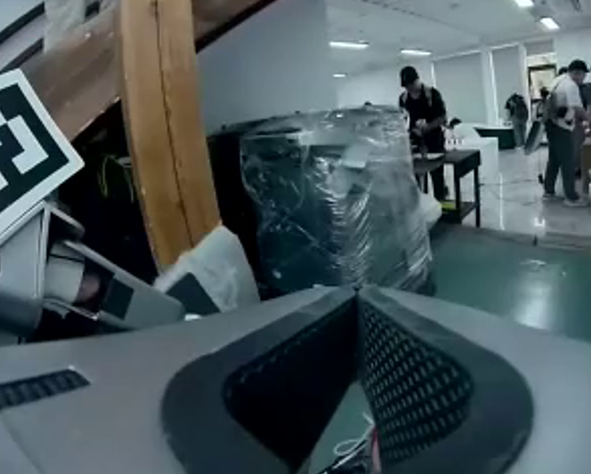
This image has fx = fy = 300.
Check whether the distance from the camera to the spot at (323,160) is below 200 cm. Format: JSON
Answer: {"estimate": true}
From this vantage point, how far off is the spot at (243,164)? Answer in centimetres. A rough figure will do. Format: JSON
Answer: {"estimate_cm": 121}
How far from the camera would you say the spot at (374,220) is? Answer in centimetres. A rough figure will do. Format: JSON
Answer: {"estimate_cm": 114}
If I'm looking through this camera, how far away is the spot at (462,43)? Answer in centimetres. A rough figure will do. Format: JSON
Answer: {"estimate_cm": 338}
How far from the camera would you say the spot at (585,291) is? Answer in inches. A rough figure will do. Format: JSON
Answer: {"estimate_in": 47}
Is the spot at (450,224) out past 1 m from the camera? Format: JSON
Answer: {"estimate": true}
